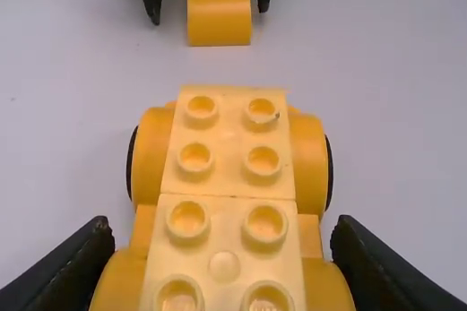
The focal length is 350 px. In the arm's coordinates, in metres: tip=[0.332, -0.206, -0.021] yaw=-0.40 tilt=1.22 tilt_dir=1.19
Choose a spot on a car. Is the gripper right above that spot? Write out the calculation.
Car: at (230, 152)
Spot straight below the gripper: (217, 237)
Offset right in the image ≈ 0.005 m
Offset up in the image ≈ 0.012 m
Image right, in the arm's axes = (cos(yaw), sin(yaw)) = (cos(-0.40), sin(-0.40)) = (0.921, -0.389)
Image up, in the arm's axes = (-sin(yaw), cos(yaw)) = (0.389, 0.921)
Move = offset right × image right + offset up × image up = 0.005 × (0.921, -0.389) + 0.012 × (0.389, 0.921) = (0.009, 0.009) m
Goal = tip + move = (0.332, -0.206) + (0.009, 0.009) = (0.341, -0.197) m
Length of the move = √(0.009² + 0.009²) = 0.013 m
Lined up (within 0.02 m)? 0.013 < 0.02, so yes
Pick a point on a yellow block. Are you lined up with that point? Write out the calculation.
Yellow block: at (219, 18)
Spot straight below the gripper: (217, 237)
Offset right in the image ≈ 0.001 m
Offset up in the image ≈ 0.112 m
Image right, in the arm's axes = (cos(yaw), sin(yaw)) = (cos(-0.40), sin(-0.40)) = (0.921, -0.389)
Image up, in the arm's axes = (-sin(yaw), cos(yaw)) = (0.389, 0.921)
Move = offset right × image right + offset up × image up = 0.001 × (0.921, -0.389) + 0.112 × (0.389, 0.921) = (0.044, 0.103) m
Goal = tip + move = (0.332, -0.206) + (0.044, 0.103) = (0.376, -0.103) m
Length of the move = √(0.044² + 0.103²) = 0.112 m
Lined up (within 0.02 m)? 0.112 ≥ 0.02, so no
